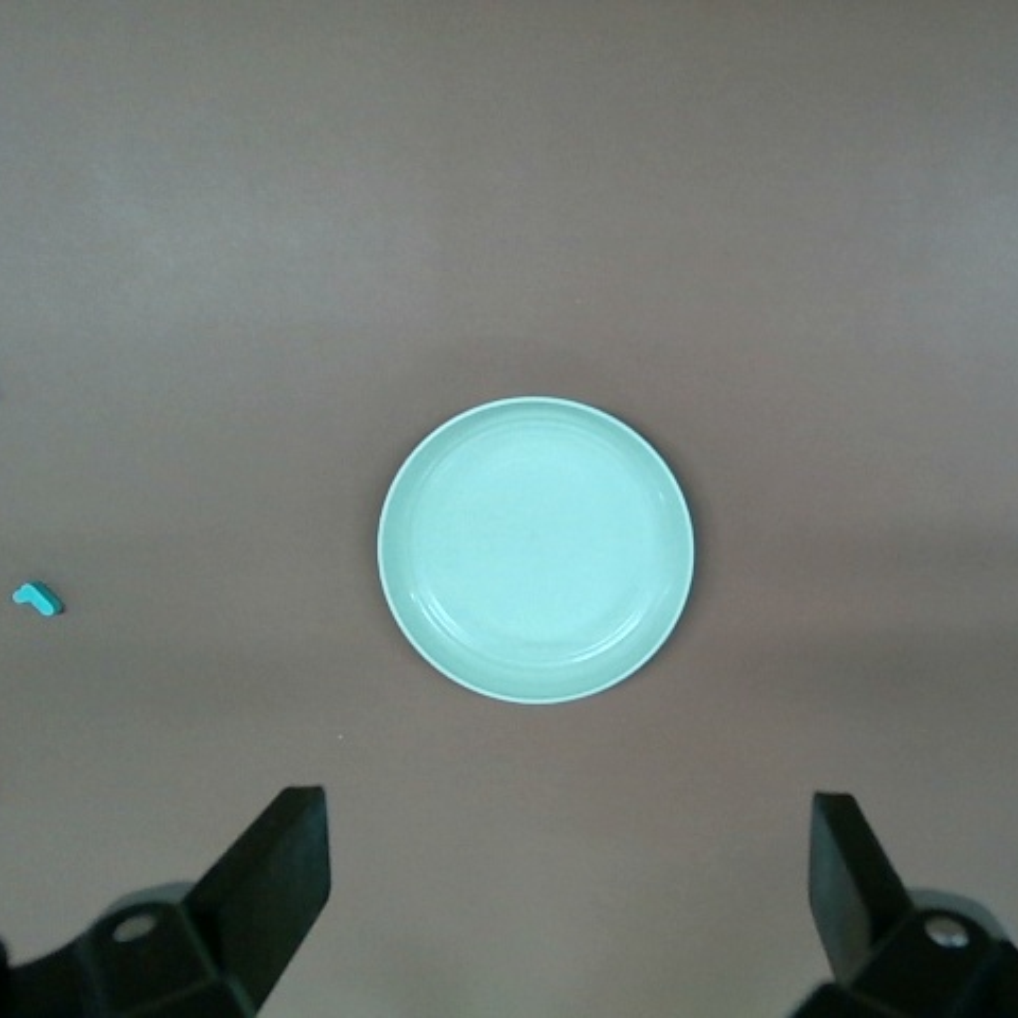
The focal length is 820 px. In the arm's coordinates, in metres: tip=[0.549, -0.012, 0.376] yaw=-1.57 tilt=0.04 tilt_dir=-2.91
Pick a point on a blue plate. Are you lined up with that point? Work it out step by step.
Blue plate: pixel (533, 541)
Spot straight below the gripper: (602, 514)
Offset right in the image ~ -0.045 m
Offset up in the image ~ -0.017 m
Image right, in the arm's axes = (cos(yaw), sin(yaw)) = (cos(-1.57), sin(-1.57)) = (0.001, -1.000)
Image up, in the arm's axes = (-sin(yaw), cos(yaw)) = (1.000, 0.001)
Move = offset right * image right + offset up * image up = -0.045 * (0.001, -1.000) + (-0.017) * (1.000, 0.001) = (-0.017, 0.045) m
Target = tip + move = (0.549, -0.012) + (-0.017, 0.045) = (0.532, 0.033) m
Length of the move = sqrt((-0.017)**2 + 0.045**2) = 0.048 m
Lined up (within 0.02 m)? 0.048 >= 0.02, so no
